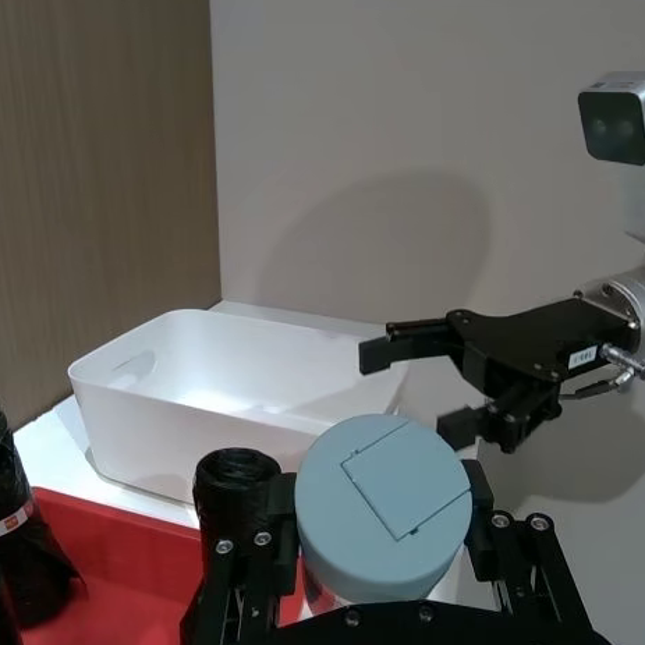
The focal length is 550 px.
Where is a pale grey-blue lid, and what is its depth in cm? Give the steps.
Position in the image: (385, 503)
Edges: (297, 508), (471, 508)
Span in the image = 471 - 297 = 174 px
Actual span ≈ 4.8 cm
Depth = focal length * actual span / span in the image = 550 * 4.8 / 174 = 15.2 cm
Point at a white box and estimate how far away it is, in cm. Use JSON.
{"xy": [199, 382], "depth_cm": 67.2}
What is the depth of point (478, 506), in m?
0.15
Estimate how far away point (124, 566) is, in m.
0.40
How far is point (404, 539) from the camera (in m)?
0.15
